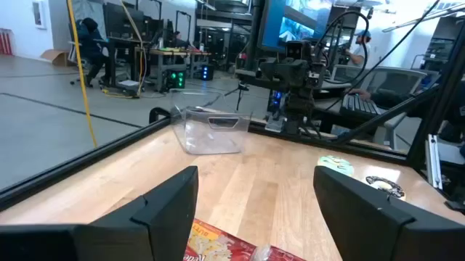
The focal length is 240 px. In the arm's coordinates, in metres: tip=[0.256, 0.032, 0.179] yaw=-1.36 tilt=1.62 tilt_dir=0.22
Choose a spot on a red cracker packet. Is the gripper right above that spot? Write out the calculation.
Red cracker packet: at (213, 246)
Going straight down, the gripper lands: below the image
Offset right in the image ~ -0.011 m
Offset up in the image ~ 0.151 m
Image right, in the arm's axes = (cos(yaw), sin(yaw)) = (cos(-1.36), sin(-1.36)) = (0.209, -0.978)
Image up, in the arm's axes = (-sin(yaw), cos(yaw)) = (0.978, 0.209)
Move = offset right * image right + offset up * image up = -0.011 * (0.209, -0.978) + 0.151 * (0.978, 0.209) = (0.145, 0.042) m
New position = tip + move = (0.256, 0.032) + (0.145, 0.042) = (0.401, 0.074) m
Distance to move = sqrt(0.145**2 + 0.042**2) = 0.151 m
Lined up (within 0.02 m)? 0.151 >= 0.02, so no
